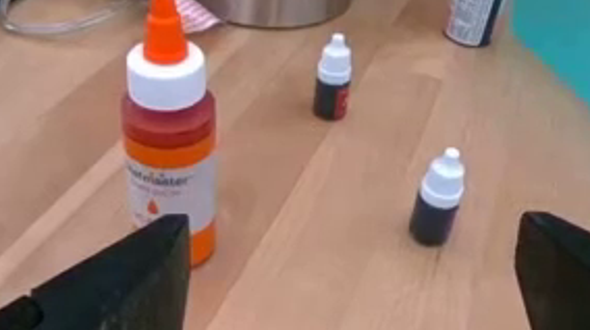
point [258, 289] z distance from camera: 284 millimeters
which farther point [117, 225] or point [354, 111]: point [354, 111]
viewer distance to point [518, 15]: 465 millimeters
